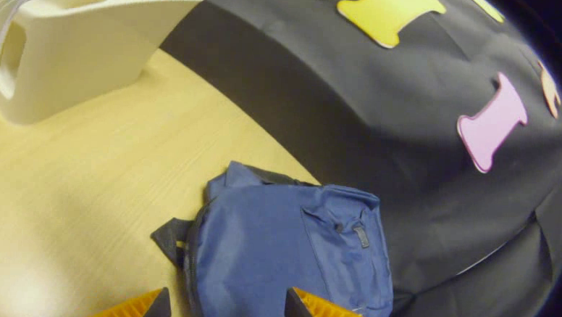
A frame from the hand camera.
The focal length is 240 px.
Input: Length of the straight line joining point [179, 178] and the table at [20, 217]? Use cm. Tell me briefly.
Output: ~19.5 cm
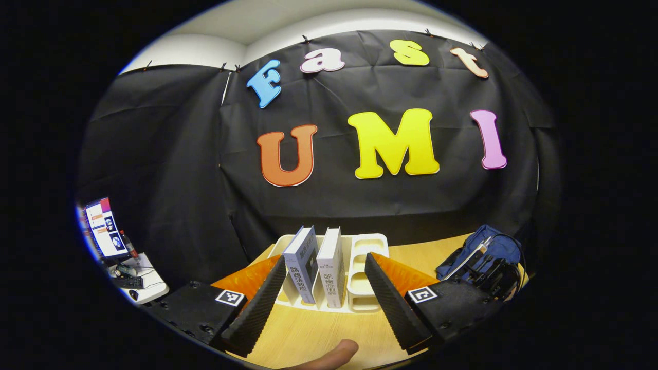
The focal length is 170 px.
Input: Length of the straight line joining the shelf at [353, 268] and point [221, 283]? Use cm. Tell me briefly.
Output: ~30.5 cm
